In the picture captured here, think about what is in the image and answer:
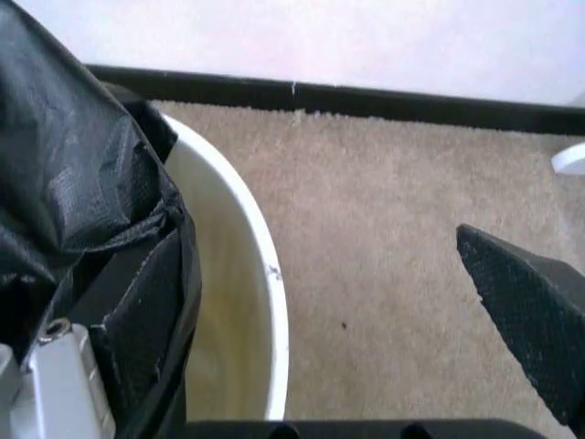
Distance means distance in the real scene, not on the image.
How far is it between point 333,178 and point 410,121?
7.73 inches

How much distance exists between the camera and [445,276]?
491mm

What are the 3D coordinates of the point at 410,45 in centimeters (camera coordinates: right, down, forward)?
(20.3, -21.7, 48.5)

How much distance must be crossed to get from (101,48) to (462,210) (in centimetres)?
67.7

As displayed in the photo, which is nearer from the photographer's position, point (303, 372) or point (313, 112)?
point (303, 372)

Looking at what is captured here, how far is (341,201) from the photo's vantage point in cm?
53.0

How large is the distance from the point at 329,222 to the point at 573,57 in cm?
43.6

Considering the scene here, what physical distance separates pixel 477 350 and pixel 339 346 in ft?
0.704

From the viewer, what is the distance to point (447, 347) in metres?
0.450

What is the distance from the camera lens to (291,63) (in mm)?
522

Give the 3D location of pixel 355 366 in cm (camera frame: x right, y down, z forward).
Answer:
(9.9, 16.0, 43.5)

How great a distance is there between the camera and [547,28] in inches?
17.26

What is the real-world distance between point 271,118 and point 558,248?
0.551m

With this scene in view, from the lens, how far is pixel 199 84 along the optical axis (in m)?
0.560

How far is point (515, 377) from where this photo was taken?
43.9 cm

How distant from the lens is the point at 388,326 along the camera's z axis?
45.7 centimetres

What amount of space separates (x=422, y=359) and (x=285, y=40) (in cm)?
43.5

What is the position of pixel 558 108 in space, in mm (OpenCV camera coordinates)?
(508, -159, 549)

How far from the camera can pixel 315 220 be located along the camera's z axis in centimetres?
51.5

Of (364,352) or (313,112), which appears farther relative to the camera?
(313,112)
